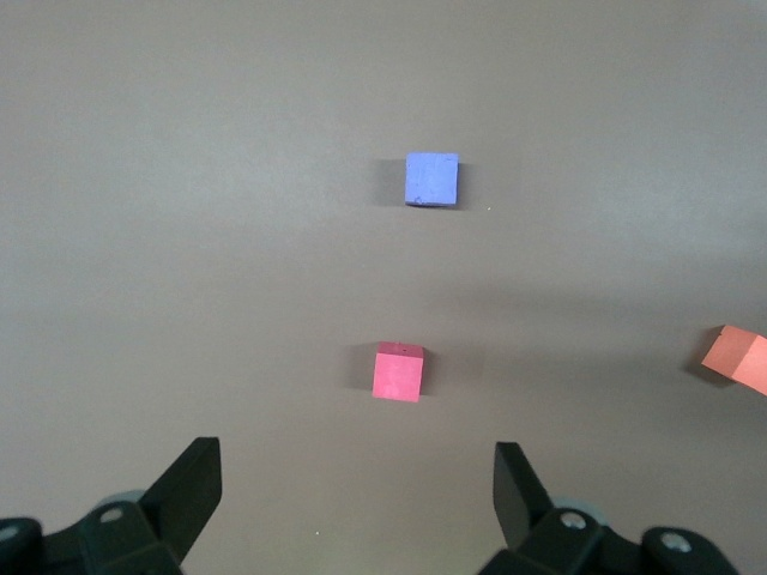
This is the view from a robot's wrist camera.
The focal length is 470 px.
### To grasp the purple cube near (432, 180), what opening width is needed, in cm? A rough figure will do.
6cm wide.

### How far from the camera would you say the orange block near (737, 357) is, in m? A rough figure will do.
Looks like 0.58m.

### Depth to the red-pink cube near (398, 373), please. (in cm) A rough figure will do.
59cm.

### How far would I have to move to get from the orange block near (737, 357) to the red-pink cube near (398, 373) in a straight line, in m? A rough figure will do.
~0.43m

